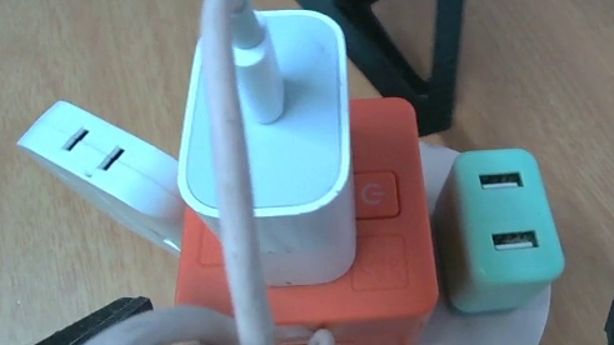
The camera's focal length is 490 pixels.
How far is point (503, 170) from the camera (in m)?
0.143
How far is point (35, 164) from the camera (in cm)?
21.8
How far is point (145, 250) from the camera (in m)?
0.201
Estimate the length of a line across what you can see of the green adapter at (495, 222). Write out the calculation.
Real size ≈ 4.9 cm
Edge pixels: (484, 152), (509, 310)
Size in the image = sqrt((509 - 484)^2 + (310 - 152)^2) = 160 px
